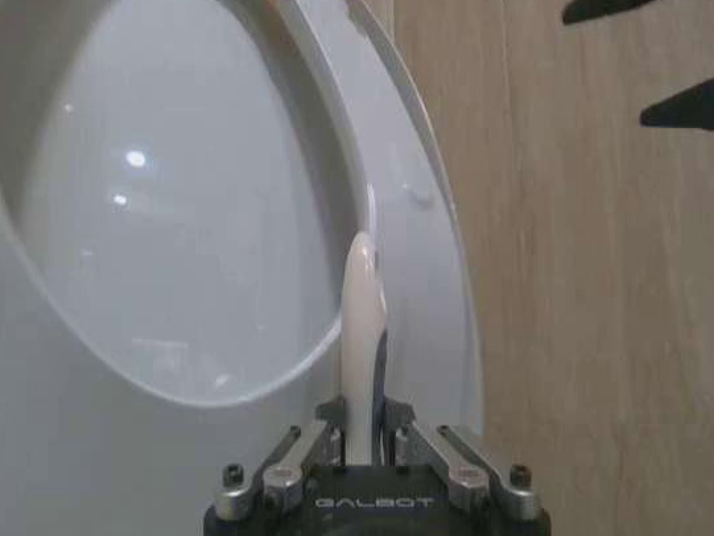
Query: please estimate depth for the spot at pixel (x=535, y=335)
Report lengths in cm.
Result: About 62.6 centimeters.
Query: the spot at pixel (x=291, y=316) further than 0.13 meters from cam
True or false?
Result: True.
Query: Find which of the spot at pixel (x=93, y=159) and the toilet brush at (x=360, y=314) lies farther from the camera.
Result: Farther: the spot at pixel (x=93, y=159)
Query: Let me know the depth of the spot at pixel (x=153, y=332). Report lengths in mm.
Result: 247 millimeters or so.
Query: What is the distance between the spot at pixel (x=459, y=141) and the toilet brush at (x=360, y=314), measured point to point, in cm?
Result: About 65.5 centimeters apart.
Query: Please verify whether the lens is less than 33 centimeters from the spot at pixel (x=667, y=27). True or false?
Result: False.
